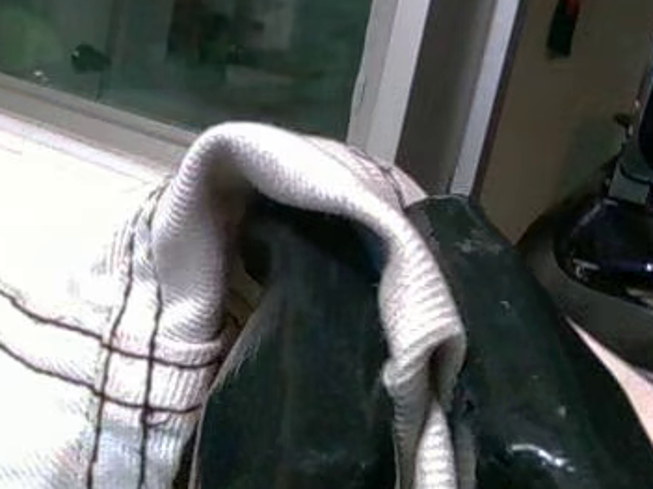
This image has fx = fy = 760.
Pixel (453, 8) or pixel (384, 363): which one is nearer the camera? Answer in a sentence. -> Between pixel (453, 8) and pixel (384, 363), the one that comes first in depth is pixel (384, 363).
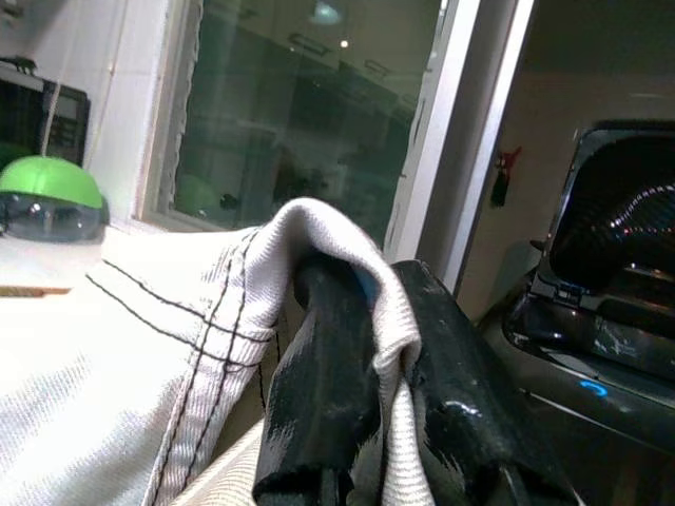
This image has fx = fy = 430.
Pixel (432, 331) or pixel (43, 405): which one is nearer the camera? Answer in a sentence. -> Between pixel (432, 331) and pixel (43, 405), the one that comes first in depth is pixel (432, 331).
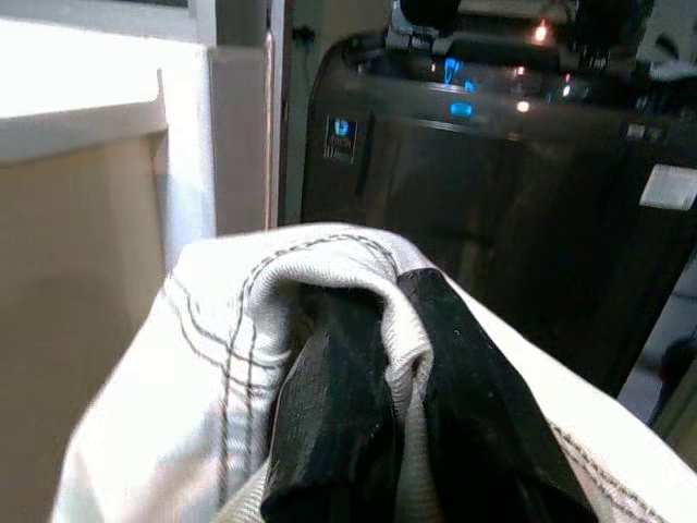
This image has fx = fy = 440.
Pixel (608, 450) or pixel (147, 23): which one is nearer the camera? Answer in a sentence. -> Between pixel (608, 450) and pixel (147, 23), the one that comes first in depth is pixel (608, 450).
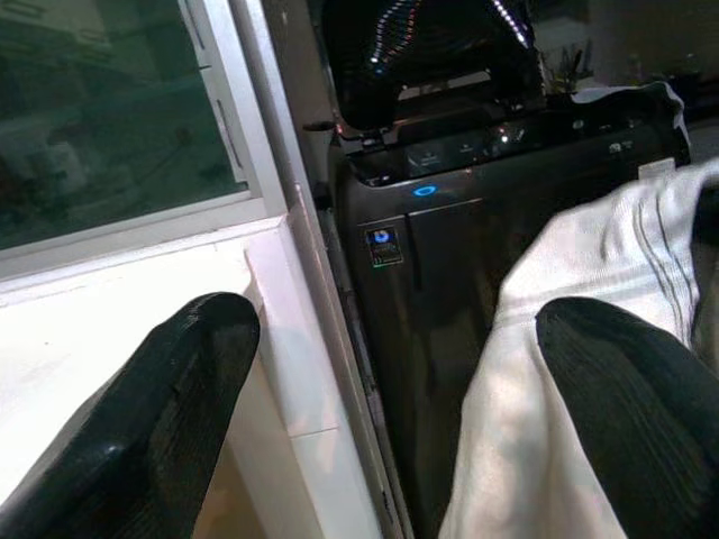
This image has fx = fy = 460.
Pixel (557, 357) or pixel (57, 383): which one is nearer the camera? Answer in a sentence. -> Between pixel (557, 357) and pixel (57, 383), the one that comes first in depth is pixel (557, 357).
